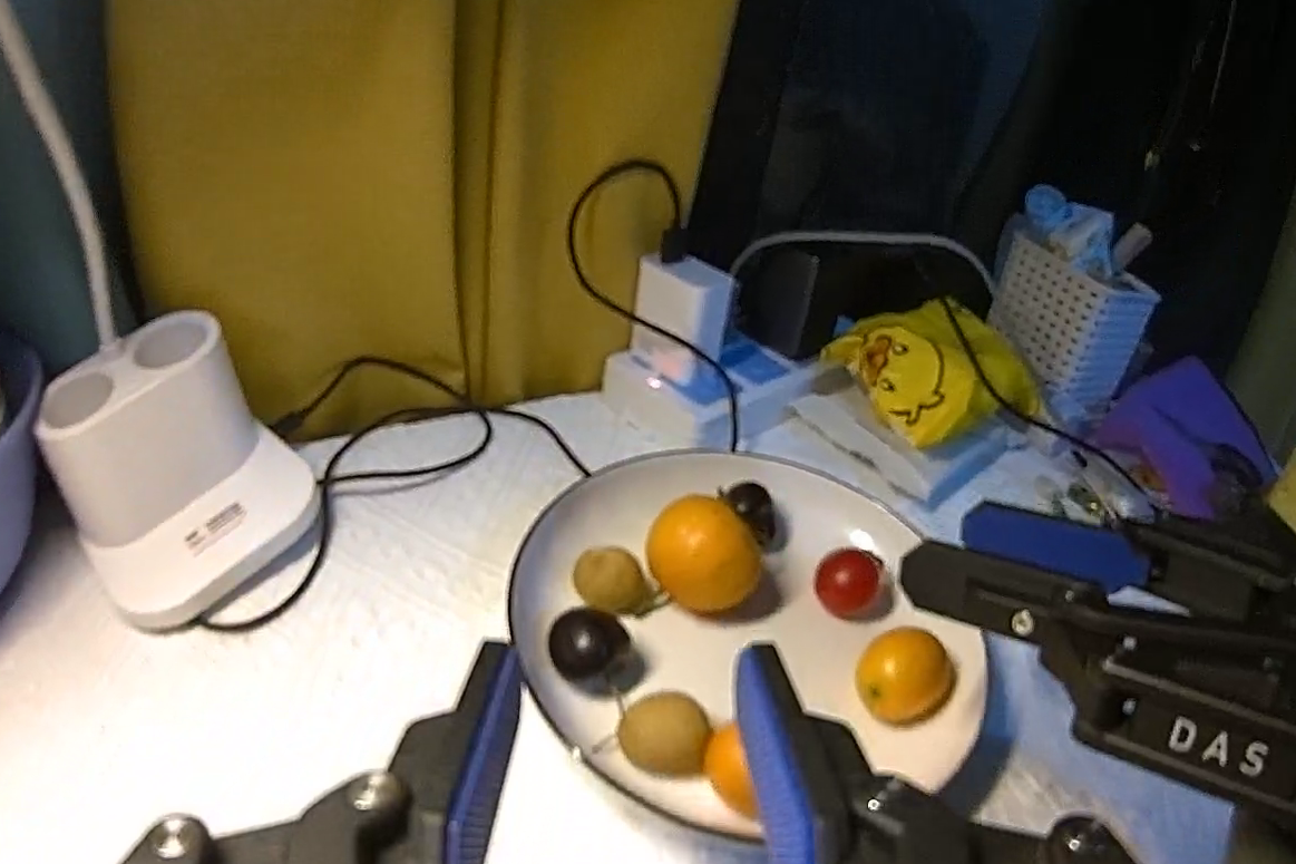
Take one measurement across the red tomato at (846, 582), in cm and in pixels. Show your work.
Real size ≈ 2.7 cm
Edges: (833, 614), (861, 550)
Size in the image = √((861 − 833)² + (614 − 550)²) = 70 px
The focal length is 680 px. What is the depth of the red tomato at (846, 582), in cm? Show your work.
Depth = focal length × real size / size in the image = 680 × 2.7 / 70 = 26.2 cm
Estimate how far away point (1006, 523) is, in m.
0.18
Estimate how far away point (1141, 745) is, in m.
0.09
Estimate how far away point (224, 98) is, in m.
0.19
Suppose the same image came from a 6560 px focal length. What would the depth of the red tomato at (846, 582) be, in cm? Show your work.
Depth = focal length × real size / size in the image = 6560 × 2.7 / 70 = 253.0 cm
